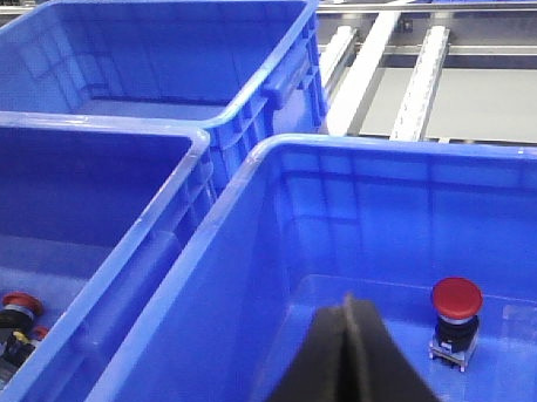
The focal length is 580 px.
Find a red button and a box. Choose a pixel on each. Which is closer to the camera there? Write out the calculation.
Red button: at (456, 295), depth ≈ 44.4 cm
Box: at (81, 215), depth ≈ 61.8 cm
Compare the depths: 44.4 < 61.8
Closer: red button
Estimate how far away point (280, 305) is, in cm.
53.2
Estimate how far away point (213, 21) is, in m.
0.803
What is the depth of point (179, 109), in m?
0.880
